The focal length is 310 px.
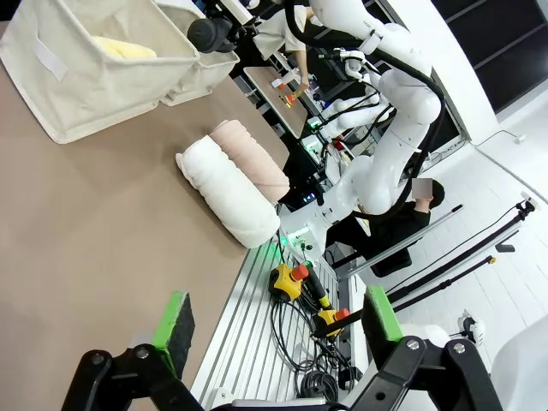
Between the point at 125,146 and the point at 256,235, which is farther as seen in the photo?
the point at 256,235

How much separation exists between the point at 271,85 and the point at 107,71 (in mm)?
2075

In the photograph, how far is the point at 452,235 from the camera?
3140mm

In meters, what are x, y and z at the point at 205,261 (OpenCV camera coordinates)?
(-0.101, 0.076, 0.449)

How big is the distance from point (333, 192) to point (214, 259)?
64.2cm

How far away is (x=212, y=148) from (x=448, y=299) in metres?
2.948

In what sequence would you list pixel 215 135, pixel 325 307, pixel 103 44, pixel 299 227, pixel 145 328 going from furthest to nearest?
pixel 299 227
pixel 325 307
pixel 215 135
pixel 103 44
pixel 145 328

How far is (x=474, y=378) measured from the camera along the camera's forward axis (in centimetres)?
7.1

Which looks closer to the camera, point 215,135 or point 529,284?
point 215,135

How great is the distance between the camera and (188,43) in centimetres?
49.4

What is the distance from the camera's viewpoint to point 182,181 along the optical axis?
1.666 feet

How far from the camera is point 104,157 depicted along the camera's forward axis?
0.378 m

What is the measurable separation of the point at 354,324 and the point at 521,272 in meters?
2.267

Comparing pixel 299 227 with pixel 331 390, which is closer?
pixel 331 390

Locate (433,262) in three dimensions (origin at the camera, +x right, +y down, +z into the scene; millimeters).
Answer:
(1741, 564, 3034)

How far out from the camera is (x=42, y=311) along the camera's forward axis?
215 mm

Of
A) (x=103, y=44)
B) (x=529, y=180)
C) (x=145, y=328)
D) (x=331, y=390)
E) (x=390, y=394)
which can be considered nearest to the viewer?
(x=390, y=394)

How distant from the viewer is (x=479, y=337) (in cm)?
111.0

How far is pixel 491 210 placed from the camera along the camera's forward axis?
2.926 meters

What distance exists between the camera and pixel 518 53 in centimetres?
335.8

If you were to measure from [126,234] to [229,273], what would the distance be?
0.186 m

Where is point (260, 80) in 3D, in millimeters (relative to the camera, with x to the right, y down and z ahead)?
(-89, -907, 2046)

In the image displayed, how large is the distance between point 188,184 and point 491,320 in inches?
106.35
